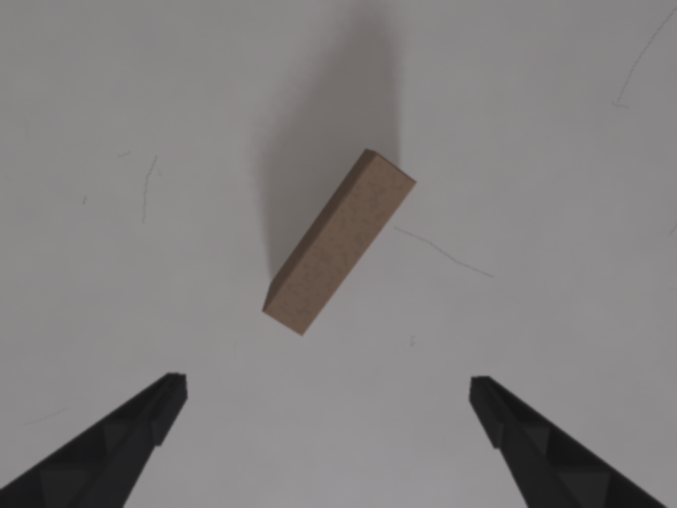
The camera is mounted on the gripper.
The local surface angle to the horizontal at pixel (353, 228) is 0°.
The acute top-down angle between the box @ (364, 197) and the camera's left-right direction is 54°.
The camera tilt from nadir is 16°.
